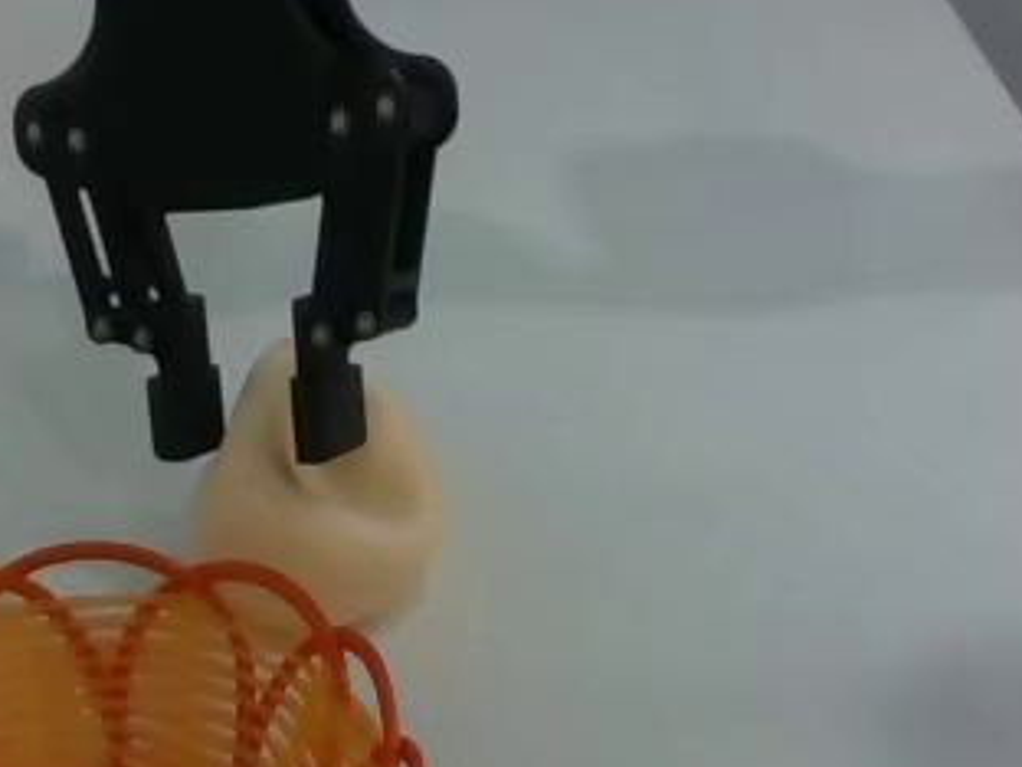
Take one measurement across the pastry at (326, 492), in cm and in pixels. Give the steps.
Real size ≈ 5.4 cm
Endpoints: (223, 443), (441, 548)
Size in the image = √((441 − 223)² + (548 − 443)²) = 242 px
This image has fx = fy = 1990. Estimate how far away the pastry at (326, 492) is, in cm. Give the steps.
Distance = focal length × real size / size in the image = 1990 × 5.4 / 242 = 44.4 cm
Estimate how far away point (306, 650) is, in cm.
35.2
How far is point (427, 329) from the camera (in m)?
0.54
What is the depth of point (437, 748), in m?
0.39
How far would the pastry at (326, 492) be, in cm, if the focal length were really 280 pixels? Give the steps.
Distance = focal length × real size / size in the image = 280 × 5.4 / 242 = 6.2 cm
